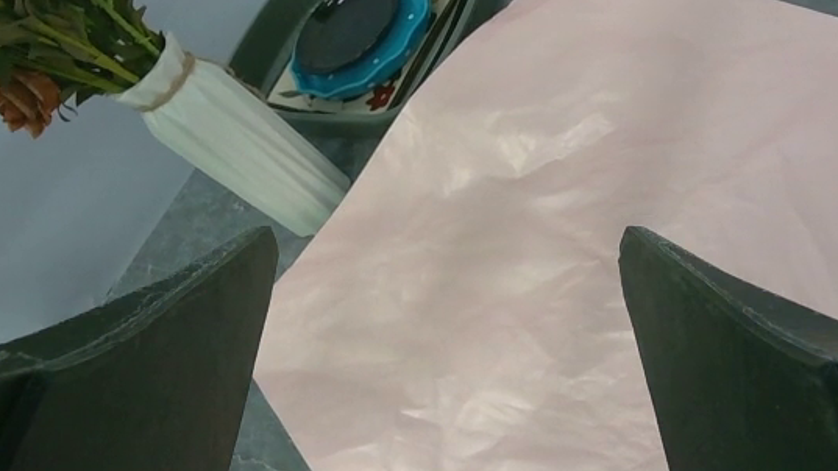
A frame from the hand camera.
Does a rightward nudge carry the vase toward the centre or away from the centre of the image? -> Toward the centre
Taking min over x of the image's centre point and the vase, which would be picked, the object or the centre? -> The object
